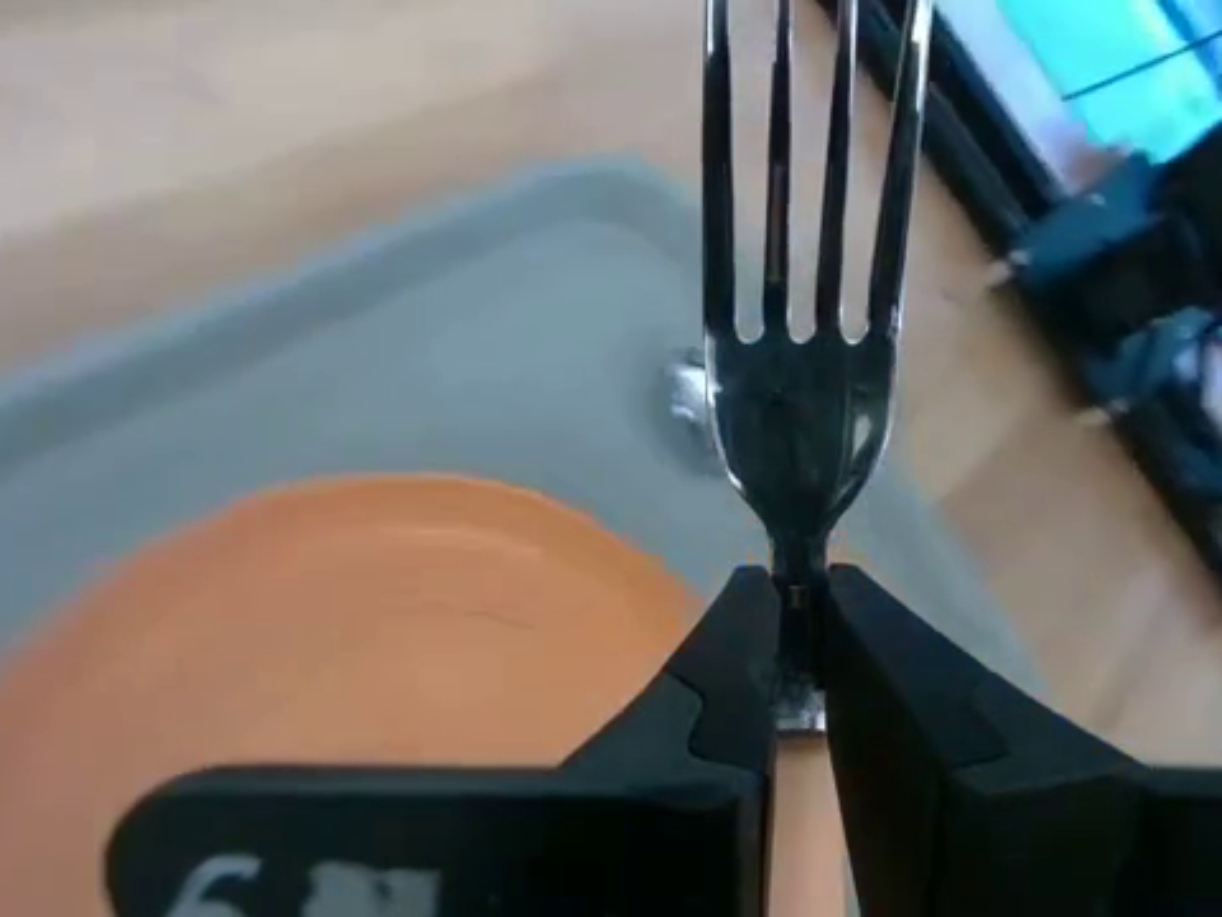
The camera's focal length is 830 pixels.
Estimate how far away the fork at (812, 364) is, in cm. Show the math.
Actual size ≈ 2.4 cm
Opposite edges: (706, 361), (895, 367)
Apparent size = sqrt((895 - 706)^2 + (367 - 361)^2) = 189 px
Depth = focal length * actual size / apparent size = 830 * 2.4 / 189 = 10.5 cm
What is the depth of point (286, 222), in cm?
30.7
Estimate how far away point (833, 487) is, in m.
0.104
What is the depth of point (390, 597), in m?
0.271
